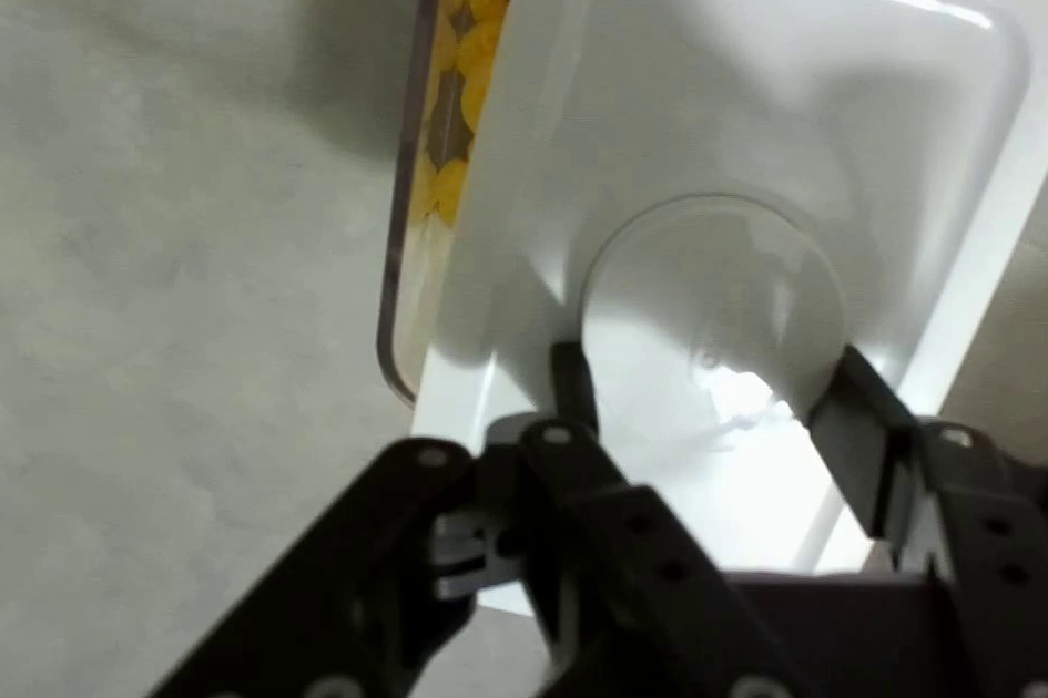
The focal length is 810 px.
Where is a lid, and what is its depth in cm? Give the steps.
Location: (791, 68)
Opposite edges: (479, 126), (989, 296)
Span in pixels = √((989 - 479)² + (296 - 126)²) = 538 px
True span ≈ 11.0 cm
Depth = focal length × true span / span in pixels = 810 × 11.0 / 538 = 16.6 cm
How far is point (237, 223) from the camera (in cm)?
33.5
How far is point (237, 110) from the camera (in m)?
0.32
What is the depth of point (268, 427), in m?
0.37
